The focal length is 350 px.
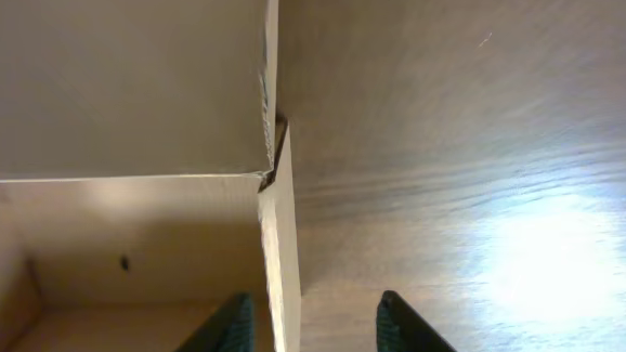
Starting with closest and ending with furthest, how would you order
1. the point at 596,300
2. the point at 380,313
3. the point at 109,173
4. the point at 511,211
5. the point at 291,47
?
1. the point at 380,313
2. the point at 109,173
3. the point at 291,47
4. the point at 511,211
5. the point at 596,300

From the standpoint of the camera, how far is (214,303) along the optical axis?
254 mm

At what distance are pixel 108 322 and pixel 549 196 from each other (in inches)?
12.13

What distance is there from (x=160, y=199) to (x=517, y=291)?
0.259m

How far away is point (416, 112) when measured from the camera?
20.3cm

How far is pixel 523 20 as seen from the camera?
0.184 meters

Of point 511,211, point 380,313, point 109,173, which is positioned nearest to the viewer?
point 380,313

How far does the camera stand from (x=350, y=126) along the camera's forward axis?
0.207 metres

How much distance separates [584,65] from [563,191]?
78mm

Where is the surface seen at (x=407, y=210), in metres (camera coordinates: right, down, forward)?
(0.062, 0.023, 0.228)

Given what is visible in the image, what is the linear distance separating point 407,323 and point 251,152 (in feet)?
0.219

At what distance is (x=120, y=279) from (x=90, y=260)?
0.079 ft

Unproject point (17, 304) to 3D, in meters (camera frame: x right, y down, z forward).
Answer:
(-0.199, 0.087, 0.237)

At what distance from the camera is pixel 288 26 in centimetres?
18.7

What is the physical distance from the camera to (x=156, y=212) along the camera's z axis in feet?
0.752

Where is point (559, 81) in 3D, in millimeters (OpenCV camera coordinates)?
(140, -54, 196)

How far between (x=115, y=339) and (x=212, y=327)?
204mm

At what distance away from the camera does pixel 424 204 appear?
22.6 centimetres

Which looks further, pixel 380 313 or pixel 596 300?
pixel 596 300

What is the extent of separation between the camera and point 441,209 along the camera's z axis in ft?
0.745

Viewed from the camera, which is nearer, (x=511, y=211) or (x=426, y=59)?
(x=426, y=59)

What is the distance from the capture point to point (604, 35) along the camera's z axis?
18.6cm
